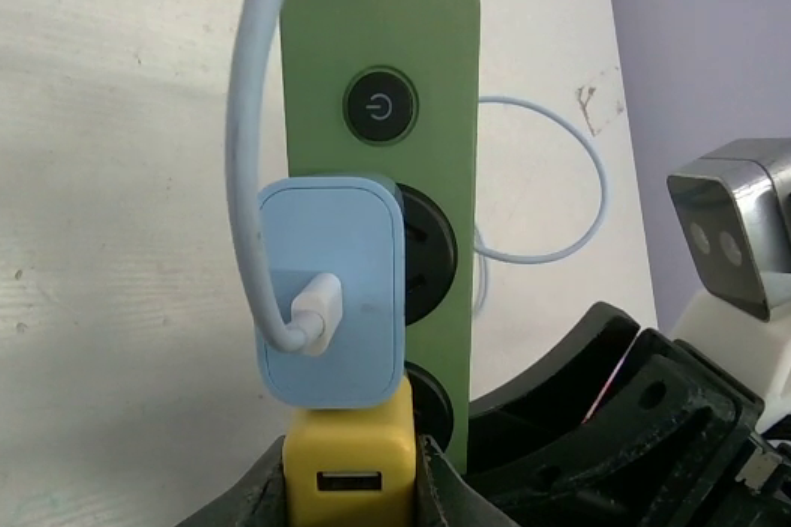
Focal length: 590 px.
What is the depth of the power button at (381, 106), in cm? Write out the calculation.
Actual size ≈ 1.4 cm
Endpoints: (344, 106), (415, 106)
Size in the image = 415 − 344 = 71 px
Distance from the camera = focal length × actual size ÷ size in the image = 590 × 1.4 ÷ 71 = 11.6 cm
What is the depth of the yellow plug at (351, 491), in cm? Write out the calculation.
Actual size ≈ 2.5 cm
Endpoints: (288, 497), (413, 486)
Size in the image = √((413 − 288)² + (497 − 486)²) = 125 px
Distance from the camera = focal length × actual size ÷ size in the image = 590 × 2.5 ÷ 125 = 11.8 cm
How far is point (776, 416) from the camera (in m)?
0.144
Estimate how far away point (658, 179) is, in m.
0.628
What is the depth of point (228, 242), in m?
0.263
